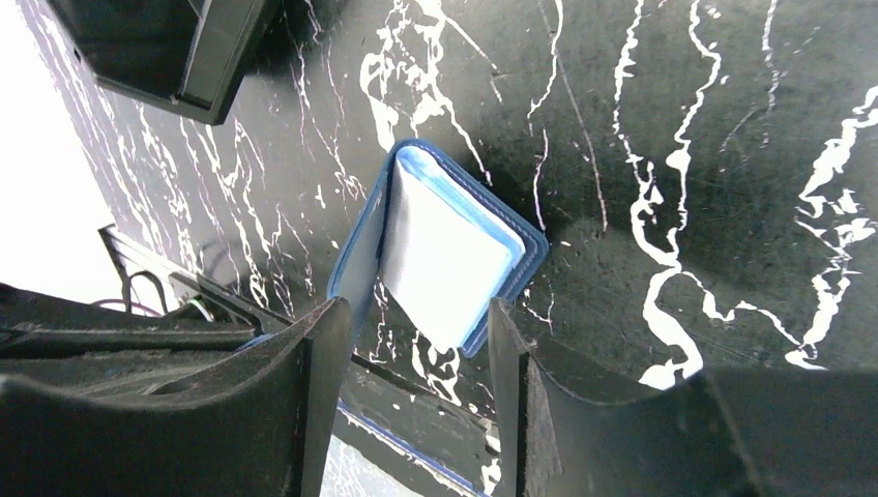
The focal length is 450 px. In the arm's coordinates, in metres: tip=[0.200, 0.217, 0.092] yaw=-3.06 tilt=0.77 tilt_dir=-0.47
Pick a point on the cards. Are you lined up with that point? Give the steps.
Cards: at (445, 259)
Spot straight below the gripper: (488, 256)
Offset right in the image ≈ -0.021 m
Offset up in the image ≈ -0.009 m
Image right, in the arm's axes = (cos(yaw), sin(yaw)) = (cos(-3.06), sin(-3.06)) = (-0.997, -0.082)
Image up, in the arm's axes = (-sin(yaw), cos(yaw)) = (0.082, -0.997)
Move = offset right · image right + offset up · image up = -0.021 · (-0.997, -0.082) + (-0.009) · (0.082, -0.997) = (0.020, 0.011) m
Goal = tip + move = (0.200, 0.217) + (0.020, 0.011) = (0.220, 0.228) m
Length of the move = √(0.020² + 0.011²) = 0.023 m
Lined up (within 0.02 m)? 0.023 ≥ 0.02, so no
